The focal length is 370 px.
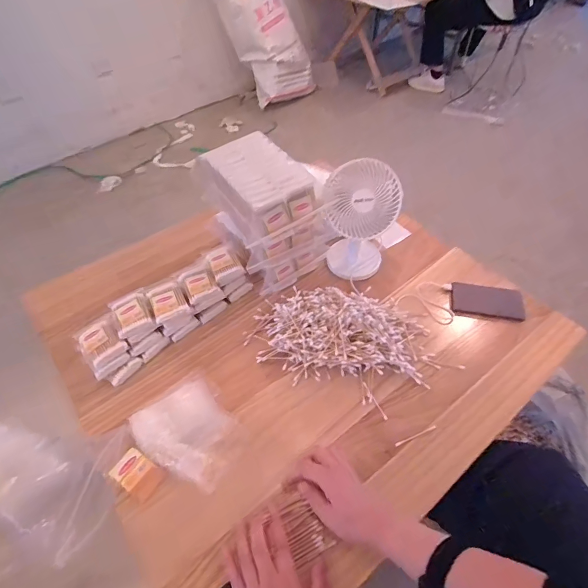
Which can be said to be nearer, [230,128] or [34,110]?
[34,110]

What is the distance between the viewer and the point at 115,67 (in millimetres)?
2146

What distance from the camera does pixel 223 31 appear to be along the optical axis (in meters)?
2.16

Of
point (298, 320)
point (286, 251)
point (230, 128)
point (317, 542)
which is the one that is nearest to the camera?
point (317, 542)

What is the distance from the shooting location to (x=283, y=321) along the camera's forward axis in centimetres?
66.2

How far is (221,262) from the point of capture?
28.98 inches

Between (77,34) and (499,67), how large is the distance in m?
2.38

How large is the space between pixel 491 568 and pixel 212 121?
2411 millimetres

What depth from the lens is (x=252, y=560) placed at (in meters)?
0.45

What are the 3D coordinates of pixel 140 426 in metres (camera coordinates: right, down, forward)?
(-0.225, 0.195, 0.562)

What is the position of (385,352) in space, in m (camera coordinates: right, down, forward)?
(0.158, 0.100, 0.630)

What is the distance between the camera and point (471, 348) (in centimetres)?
77.3

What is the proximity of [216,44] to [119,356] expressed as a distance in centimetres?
221.9

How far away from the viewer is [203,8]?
82.36 inches

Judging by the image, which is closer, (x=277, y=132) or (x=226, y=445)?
(x=226, y=445)

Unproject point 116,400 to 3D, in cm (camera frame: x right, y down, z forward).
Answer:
(-29.5, 17.9, 64.2)

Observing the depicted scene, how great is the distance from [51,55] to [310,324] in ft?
7.15

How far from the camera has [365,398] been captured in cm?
60.3

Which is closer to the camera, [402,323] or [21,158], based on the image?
[402,323]

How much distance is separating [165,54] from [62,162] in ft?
2.82

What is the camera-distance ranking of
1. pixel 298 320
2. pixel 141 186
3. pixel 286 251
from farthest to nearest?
pixel 141 186
pixel 286 251
pixel 298 320

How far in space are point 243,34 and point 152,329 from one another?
2101 millimetres

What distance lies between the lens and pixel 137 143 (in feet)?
7.22
